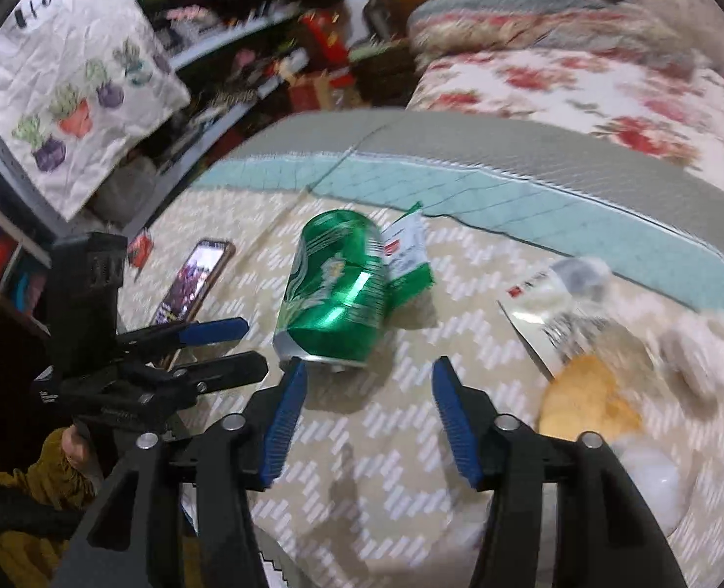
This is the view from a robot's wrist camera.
Determine the distance from the spot at (331, 334) to the spot at (493, 188).
Options: 21.3 cm | 31.5 cm
21.3 cm
The spot at (493, 188) and the spot at (317, 70): how much farther off is the second one?
Options: 78.3 cm | 339.5 cm | 208.2 cm | 127.7 cm
127.7 cm
How far off is the spot at (304, 293) from whoever took this picture?
Options: 8.6 cm | 5.8 cm | 18.9 cm | 12.8 cm
18.9 cm
How far from the camera would you say the spot at (331, 334) is?
Options: 15.6 cm | 30.7 cm
15.6 cm
